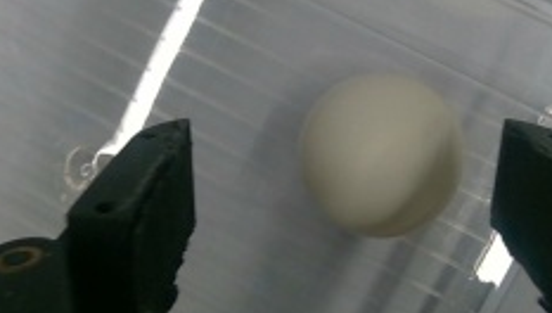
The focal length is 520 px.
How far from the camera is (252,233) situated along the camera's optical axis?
0.166m

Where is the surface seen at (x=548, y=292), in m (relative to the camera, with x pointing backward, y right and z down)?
(-0.083, 0.044, 0.022)

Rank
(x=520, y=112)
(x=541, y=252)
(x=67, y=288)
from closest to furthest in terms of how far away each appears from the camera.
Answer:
(x=67, y=288) < (x=541, y=252) < (x=520, y=112)

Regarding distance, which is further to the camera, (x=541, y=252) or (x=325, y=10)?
(x=325, y=10)

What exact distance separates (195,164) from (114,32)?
50 mm

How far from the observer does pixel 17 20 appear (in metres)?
0.170

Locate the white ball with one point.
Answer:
[380, 152]

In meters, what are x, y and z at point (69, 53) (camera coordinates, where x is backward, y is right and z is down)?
(-0.168, -0.067, -0.034)

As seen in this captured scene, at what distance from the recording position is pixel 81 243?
0.072m

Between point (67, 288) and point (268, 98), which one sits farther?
point (268, 98)

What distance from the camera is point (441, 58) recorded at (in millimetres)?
151

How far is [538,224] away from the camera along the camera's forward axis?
8.6cm

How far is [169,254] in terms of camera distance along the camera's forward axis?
0.088 metres

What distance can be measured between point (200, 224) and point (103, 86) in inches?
2.14

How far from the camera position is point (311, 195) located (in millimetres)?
158

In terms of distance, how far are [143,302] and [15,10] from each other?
0.440 feet

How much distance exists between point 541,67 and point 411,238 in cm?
6.4

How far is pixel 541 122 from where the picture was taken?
0.488ft
